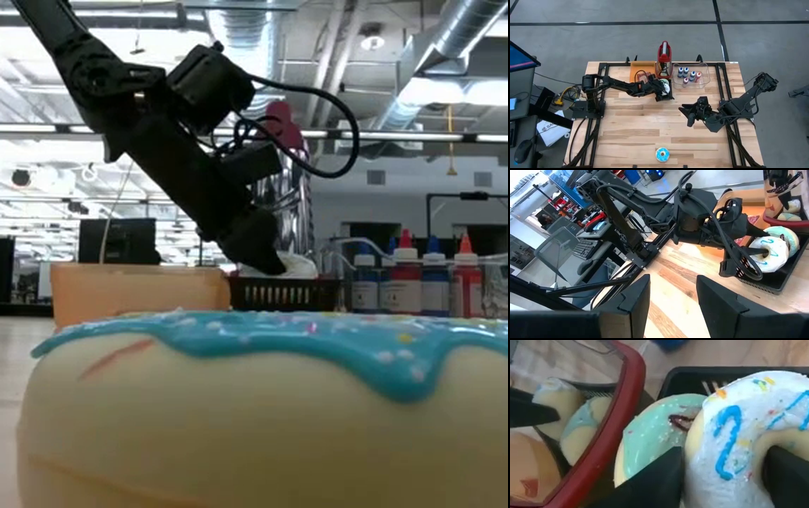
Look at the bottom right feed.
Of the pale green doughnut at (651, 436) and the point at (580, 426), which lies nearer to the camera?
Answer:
The pale green doughnut at (651, 436)
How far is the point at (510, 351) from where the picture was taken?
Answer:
About 12.1 centimeters
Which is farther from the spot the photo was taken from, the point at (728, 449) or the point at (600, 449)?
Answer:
The point at (600, 449)
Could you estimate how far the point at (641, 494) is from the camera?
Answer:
About 6.8 centimeters
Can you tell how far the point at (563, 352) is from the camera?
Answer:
About 14.0 centimeters
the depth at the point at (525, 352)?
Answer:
About 12.6 centimeters
